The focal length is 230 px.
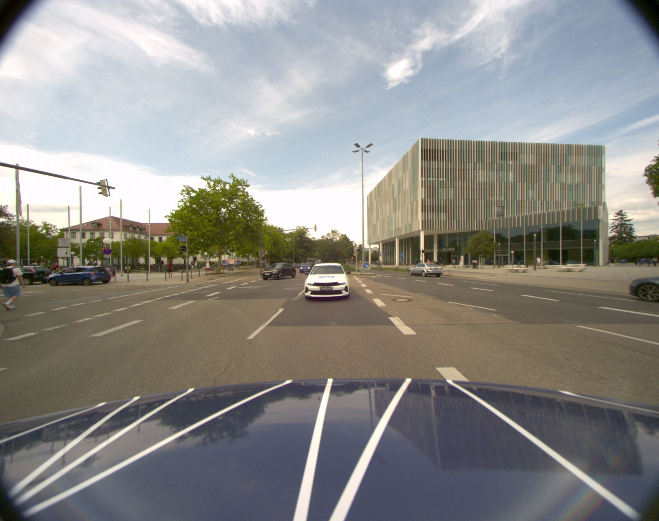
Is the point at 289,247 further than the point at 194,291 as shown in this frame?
Yes

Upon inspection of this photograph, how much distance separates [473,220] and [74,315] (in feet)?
197

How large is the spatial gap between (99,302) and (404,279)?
19631mm

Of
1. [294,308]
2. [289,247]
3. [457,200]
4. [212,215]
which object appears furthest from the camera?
[289,247]

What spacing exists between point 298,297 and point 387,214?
64.8m

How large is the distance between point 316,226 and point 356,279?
37.8 ft

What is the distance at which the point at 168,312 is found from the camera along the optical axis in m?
8.08

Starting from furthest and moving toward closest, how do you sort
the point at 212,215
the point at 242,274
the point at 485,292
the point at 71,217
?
1. the point at 71,217
2. the point at 242,274
3. the point at 212,215
4. the point at 485,292

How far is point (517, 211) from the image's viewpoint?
5220 cm

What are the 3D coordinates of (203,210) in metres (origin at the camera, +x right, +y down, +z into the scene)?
(-16.30, -6.75, 29.66)

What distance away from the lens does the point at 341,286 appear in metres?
8.66

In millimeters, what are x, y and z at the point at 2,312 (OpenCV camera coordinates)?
(-11573, 1731, 8167)

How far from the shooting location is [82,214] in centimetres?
2502

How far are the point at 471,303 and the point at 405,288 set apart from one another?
188 inches

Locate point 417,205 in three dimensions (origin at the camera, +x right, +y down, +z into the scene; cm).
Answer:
(1934, -1288, 5181)

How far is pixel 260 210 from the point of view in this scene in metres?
27.6

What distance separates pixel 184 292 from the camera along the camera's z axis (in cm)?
1306

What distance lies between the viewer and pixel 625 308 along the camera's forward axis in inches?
311

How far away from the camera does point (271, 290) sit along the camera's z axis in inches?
540

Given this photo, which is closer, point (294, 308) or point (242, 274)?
point (294, 308)

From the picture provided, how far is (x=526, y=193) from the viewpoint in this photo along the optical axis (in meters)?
52.2

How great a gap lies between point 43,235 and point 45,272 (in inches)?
3777

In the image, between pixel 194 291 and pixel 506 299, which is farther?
pixel 194 291
